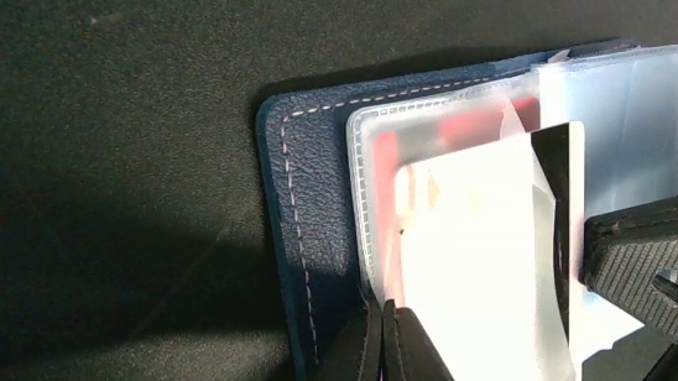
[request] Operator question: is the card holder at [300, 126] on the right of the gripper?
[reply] no
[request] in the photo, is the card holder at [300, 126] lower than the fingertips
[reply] no
